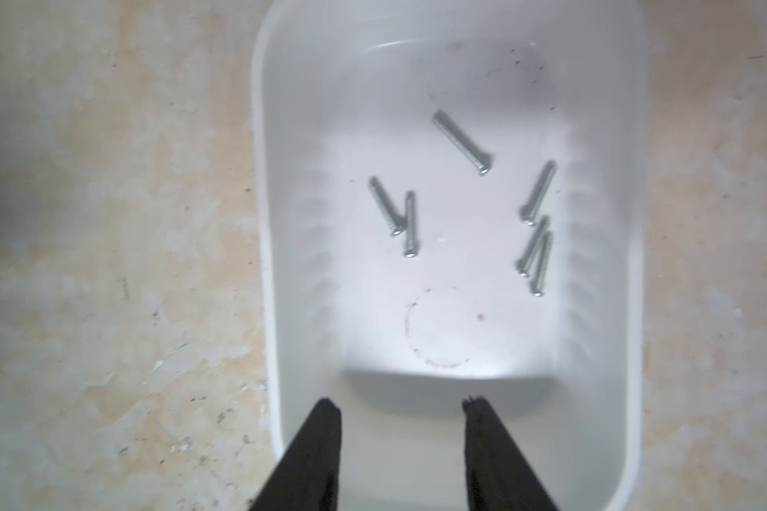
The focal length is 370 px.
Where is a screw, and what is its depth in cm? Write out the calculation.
Pixel: (482, 161)
Edges: (436, 112), (489, 169)
Size in pixels = √((489 − 436)² + (169 − 112)²) = 78 px
True size ≈ 4.3 cm
Distance = focal length × true size / size in pixels = 370 × 4.3 / 78 = 20.4 cm
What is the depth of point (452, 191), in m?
0.21
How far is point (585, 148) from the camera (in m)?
0.20
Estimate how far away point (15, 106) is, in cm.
25.9
